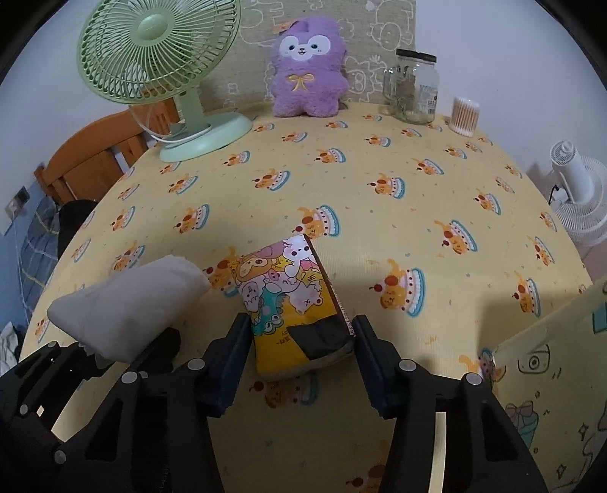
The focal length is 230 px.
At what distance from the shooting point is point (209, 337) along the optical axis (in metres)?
0.130

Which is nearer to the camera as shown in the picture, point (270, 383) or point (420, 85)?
point (270, 383)

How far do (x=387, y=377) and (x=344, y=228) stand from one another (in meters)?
0.125

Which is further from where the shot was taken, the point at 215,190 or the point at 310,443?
the point at 215,190

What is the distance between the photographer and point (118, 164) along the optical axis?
0.541 meters

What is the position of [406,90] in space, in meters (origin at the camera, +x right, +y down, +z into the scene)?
(0.178, -0.290, 0.288)

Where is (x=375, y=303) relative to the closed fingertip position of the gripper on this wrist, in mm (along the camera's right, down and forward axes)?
(43, -11, 7)

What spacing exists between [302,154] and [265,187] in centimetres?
7.5

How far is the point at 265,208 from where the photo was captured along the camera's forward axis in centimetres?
20.0

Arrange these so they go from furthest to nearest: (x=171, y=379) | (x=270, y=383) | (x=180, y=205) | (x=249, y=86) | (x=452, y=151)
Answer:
(x=249, y=86) → (x=452, y=151) → (x=180, y=205) → (x=270, y=383) → (x=171, y=379)

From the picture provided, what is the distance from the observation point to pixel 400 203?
0.624ft

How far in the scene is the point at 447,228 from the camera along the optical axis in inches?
6.63

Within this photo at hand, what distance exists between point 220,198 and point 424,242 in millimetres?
190

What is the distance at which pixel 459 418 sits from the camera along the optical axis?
5.0cm

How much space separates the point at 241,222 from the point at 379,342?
14.6cm

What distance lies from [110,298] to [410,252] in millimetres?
189

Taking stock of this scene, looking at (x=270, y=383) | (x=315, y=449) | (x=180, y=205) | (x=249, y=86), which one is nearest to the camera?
(x=315, y=449)

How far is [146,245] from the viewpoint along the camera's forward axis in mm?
188

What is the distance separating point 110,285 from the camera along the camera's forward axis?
0.091 metres

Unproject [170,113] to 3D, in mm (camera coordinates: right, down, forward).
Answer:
(-322, -361, 423)

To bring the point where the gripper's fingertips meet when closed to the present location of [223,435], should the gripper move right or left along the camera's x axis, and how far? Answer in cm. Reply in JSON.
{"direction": "left", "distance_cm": 4.2}

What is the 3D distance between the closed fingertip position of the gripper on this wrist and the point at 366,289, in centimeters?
4.5

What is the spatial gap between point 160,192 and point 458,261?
322 mm

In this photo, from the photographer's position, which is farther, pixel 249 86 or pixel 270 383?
pixel 249 86

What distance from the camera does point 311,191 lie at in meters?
0.210

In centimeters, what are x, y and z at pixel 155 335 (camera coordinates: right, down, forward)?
(-7.8, 4.0, 10.4)

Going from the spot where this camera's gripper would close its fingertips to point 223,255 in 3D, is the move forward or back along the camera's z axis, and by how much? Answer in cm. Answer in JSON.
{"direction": "forward", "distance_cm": 4.1}
